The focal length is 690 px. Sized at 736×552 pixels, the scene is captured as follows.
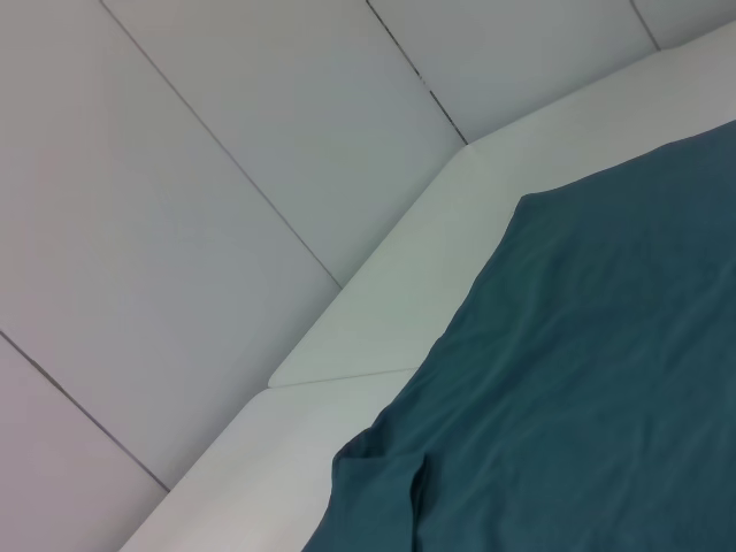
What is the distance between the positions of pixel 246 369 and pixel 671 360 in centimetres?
66.4

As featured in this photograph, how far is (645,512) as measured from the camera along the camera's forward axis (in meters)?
0.36

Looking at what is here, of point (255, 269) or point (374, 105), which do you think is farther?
point (374, 105)

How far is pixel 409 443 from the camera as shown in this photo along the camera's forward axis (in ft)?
1.82

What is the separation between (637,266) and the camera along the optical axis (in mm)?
548

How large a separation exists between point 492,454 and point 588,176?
1.241 ft

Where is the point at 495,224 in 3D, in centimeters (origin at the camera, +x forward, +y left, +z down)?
(83.6, -14.5, -6.5)

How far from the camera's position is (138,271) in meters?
0.91

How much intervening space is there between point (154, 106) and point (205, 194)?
132 mm

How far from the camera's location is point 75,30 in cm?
87.2

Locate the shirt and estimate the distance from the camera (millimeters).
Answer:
(599,380), 469 millimeters

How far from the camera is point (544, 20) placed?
1002 mm

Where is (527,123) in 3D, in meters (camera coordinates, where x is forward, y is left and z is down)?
(1.087, -0.238, -0.242)

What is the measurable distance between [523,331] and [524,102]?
0.64 meters

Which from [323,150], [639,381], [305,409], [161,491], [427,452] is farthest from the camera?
[323,150]

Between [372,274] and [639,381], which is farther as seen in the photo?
[372,274]

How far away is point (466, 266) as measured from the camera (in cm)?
79.7

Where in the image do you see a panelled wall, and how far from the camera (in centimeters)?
(208, 151), 97.6 centimeters

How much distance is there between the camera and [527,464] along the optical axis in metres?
0.45
